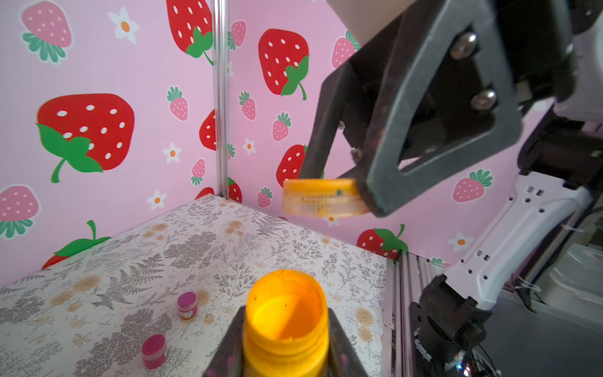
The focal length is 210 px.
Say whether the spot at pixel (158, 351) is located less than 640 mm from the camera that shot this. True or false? true
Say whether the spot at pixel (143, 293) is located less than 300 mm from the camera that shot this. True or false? false
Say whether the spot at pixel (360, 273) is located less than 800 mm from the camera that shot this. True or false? true
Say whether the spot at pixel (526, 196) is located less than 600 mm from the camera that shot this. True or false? true
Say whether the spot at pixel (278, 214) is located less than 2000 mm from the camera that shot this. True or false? true
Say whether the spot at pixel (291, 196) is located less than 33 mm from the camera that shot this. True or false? false
